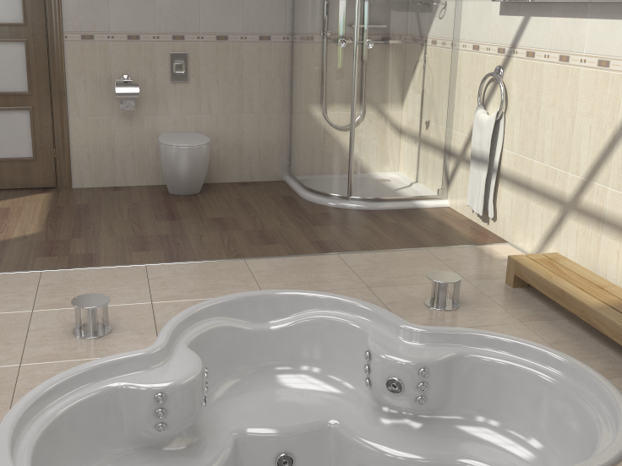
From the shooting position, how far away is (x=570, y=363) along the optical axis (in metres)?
2.81

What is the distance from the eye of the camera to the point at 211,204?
4.86 m

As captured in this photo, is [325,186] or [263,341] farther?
[325,186]

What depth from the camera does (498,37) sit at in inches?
167

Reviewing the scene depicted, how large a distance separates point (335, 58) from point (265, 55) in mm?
777

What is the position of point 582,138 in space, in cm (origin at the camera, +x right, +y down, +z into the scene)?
(127, -44, 355)

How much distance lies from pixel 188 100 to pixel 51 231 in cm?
150

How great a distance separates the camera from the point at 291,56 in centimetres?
531

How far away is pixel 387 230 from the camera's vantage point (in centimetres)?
440

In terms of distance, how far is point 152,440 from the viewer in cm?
276

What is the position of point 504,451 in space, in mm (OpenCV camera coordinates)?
(743, 841, 2956)

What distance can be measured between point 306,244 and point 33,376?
184 centimetres

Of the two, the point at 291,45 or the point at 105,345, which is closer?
the point at 105,345

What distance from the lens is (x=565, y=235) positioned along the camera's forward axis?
373cm

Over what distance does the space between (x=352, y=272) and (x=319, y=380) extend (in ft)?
1.96

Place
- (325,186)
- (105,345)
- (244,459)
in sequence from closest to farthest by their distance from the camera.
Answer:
(105,345) < (244,459) < (325,186)

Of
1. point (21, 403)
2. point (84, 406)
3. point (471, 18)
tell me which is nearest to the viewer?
point (21, 403)

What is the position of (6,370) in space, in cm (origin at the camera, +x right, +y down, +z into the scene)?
(-108, 49, 263)

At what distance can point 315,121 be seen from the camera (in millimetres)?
4895

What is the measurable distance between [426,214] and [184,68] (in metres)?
1.93

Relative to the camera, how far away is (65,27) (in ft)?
15.9

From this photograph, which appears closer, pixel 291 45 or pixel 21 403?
pixel 21 403

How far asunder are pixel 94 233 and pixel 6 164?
4.22 feet
